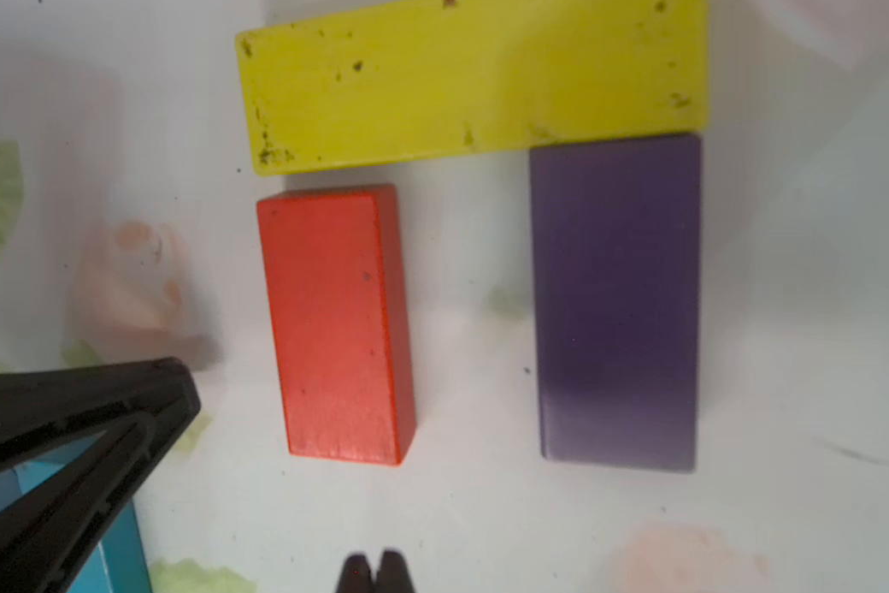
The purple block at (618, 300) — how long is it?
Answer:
About 6.0 centimetres.
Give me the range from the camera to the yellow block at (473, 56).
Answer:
About 10.9 centimetres.
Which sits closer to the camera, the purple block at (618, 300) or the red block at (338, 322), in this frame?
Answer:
The purple block.
